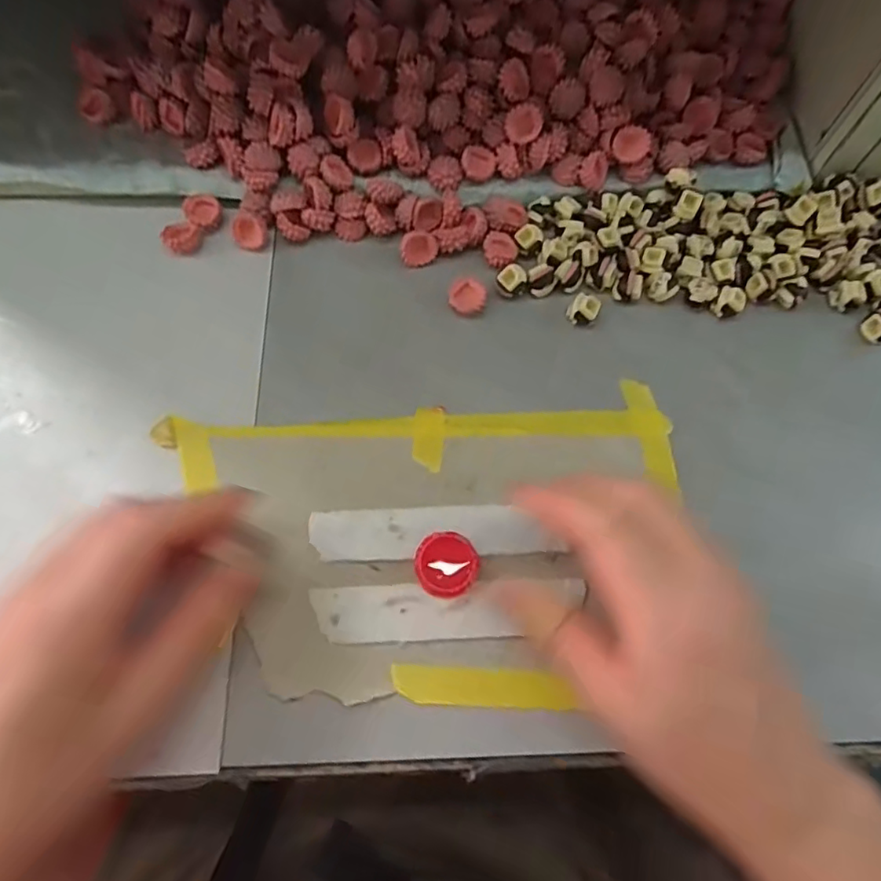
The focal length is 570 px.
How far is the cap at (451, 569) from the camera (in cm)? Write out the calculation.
Endpoints: (445, 531), (445, 599)
True size ≈ 3.1 cm
Apparent size = 599 - 531 = 68 px
Depth = focal length · true size / apparent size = 570 · 3.1 / 68 = 26.0 cm
